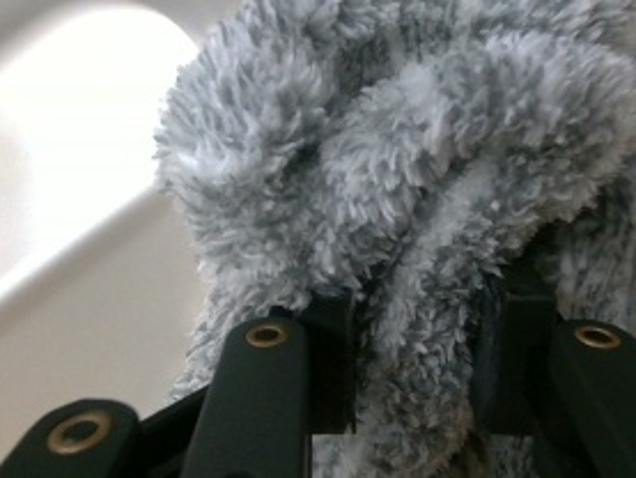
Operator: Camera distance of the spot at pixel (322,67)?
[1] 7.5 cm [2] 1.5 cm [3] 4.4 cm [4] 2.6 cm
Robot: 1
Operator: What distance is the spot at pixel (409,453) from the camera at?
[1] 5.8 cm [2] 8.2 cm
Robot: 2
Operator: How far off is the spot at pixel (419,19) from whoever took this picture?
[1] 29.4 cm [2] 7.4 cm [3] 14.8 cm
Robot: 2
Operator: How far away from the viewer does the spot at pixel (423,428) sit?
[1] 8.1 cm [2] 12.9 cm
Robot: 1
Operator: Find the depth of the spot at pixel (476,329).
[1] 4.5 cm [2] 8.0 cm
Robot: 2
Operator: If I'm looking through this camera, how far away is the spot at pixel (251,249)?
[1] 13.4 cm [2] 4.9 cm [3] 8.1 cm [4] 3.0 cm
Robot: 3
